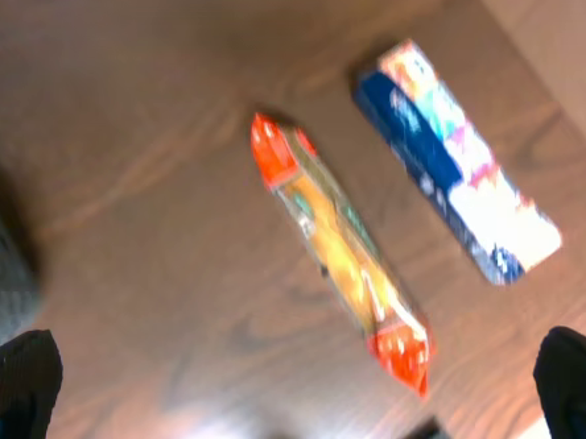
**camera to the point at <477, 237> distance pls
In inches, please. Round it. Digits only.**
17

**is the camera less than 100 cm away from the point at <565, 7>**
yes

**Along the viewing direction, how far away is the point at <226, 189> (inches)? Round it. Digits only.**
19

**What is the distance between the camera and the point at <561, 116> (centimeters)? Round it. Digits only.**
51

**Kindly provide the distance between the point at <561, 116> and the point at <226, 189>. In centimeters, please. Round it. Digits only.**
41

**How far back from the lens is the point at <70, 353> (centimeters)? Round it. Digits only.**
45

